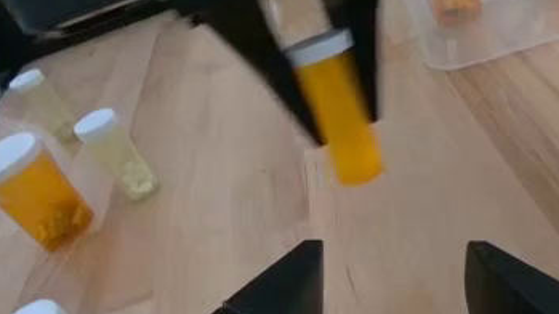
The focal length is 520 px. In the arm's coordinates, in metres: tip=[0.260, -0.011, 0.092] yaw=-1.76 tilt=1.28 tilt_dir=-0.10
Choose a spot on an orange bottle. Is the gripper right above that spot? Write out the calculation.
Orange bottle: at (341, 112)
Where the gripper would land: below the image
Error right in the image ≈ -0.023 m
Error up in the image ≈ 0.106 m
Image right, in the arm's axes = (cos(yaw), sin(yaw)) = (cos(-1.76), sin(-1.76)) = (-0.188, -0.982)
Image up, in the arm's axes = (-sin(yaw), cos(yaw)) = (0.982, -0.188)
Move = error right * image right + error up * image up = -0.023 * (-0.188, -0.982) + 0.106 * (0.982, -0.188) = (0.108, 0.003) m
Target = tip + move = (0.260, -0.011) + (0.108, 0.003) = (0.368, -0.008) m
Distance to move = sqrt(0.108^2 + 0.003^2) = 0.108 m
Lined up (within 0.02 m)? 0.108 >= 0.02, so no
